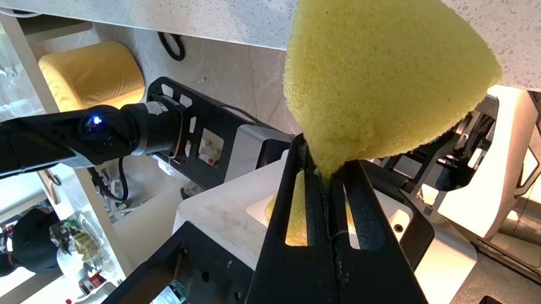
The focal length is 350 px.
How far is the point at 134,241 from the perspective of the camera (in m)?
1.594

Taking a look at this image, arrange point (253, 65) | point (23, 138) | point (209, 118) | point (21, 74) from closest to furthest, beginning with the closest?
point (23, 138) < point (209, 118) < point (21, 74) < point (253, 65)

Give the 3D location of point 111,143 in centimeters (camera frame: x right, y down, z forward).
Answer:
(-23.0, -1.2, 50.9)

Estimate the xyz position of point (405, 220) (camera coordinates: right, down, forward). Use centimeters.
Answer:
(16.9, 8.5, 42.1)

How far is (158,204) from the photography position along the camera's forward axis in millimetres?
1922

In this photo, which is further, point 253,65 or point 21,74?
point 253,65

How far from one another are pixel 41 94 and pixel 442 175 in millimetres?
1276

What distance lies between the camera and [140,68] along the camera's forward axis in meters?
2.234

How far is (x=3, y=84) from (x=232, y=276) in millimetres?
1327

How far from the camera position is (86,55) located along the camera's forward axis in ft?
6.686

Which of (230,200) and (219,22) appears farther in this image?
(219,22)

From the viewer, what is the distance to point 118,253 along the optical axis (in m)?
1.448

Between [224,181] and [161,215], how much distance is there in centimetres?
137.2

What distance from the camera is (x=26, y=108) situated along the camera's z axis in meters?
1.178

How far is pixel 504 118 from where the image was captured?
81.4 cm

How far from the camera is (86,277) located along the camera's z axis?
1.571m

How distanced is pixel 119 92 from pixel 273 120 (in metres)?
1.059

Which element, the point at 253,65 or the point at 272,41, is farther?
the point at 253,65

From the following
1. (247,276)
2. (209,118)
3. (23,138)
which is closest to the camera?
(247,276)

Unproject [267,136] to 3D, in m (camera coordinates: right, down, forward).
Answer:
(-0.004, -0.022, 0.515)

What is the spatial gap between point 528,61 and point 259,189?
26.4cm

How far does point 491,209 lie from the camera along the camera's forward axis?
0.944 metres

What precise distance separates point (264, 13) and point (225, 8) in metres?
0.062
